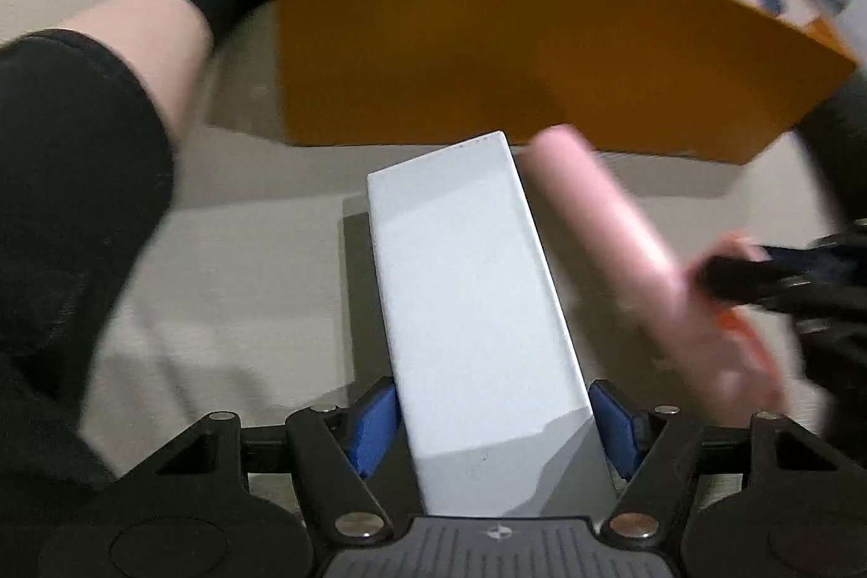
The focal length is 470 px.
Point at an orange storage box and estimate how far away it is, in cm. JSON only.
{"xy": [496, 46], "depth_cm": 17.5}
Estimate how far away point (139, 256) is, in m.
0.160
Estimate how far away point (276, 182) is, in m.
0.196
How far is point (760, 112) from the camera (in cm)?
23.4
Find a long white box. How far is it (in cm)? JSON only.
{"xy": [477, 297], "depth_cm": 13.5}
